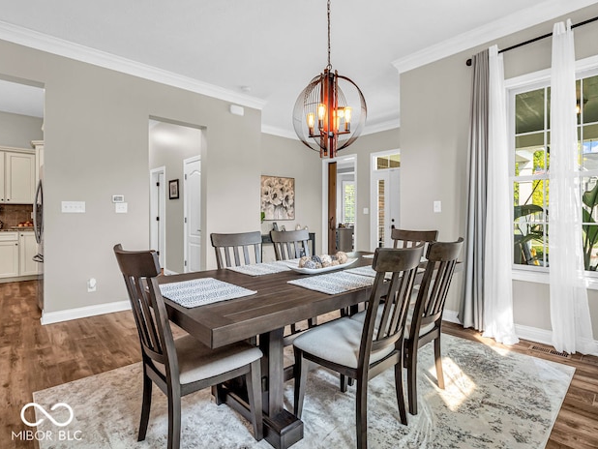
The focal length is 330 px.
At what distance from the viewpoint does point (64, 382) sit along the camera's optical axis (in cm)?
223

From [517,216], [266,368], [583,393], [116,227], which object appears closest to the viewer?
[266,368]

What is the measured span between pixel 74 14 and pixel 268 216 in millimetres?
4160

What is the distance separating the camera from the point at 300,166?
7.02 m

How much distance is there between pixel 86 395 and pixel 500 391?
2553 millimetres

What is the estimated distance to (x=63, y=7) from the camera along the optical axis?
9.18 feet

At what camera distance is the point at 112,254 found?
12.4 ft

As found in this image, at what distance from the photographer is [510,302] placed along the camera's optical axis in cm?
292

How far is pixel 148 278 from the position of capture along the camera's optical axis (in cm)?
128

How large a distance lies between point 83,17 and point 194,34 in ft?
3.04

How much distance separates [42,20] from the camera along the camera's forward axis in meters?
3.00

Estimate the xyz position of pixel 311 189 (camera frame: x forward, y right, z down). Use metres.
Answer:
(7.16, 0.26, -0.76)

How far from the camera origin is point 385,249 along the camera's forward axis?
1380mm

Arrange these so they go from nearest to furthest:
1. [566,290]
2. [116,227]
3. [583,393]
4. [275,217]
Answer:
[583,393], [566,290], [116,227], [275,217]

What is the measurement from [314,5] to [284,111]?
2861 mm

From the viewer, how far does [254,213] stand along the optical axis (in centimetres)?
505

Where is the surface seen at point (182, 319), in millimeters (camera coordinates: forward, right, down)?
(1322, -458, 375)

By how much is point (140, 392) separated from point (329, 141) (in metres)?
2.02

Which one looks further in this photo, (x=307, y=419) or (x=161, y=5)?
(x=161, y=5)

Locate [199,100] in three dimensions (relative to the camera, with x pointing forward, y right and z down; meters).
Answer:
(4.44, -1.31, -1.64)

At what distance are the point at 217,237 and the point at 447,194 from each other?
2.36m

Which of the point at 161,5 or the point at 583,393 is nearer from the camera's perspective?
the point at 583,393

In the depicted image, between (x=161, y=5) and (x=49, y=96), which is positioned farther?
(x=49, y=96)
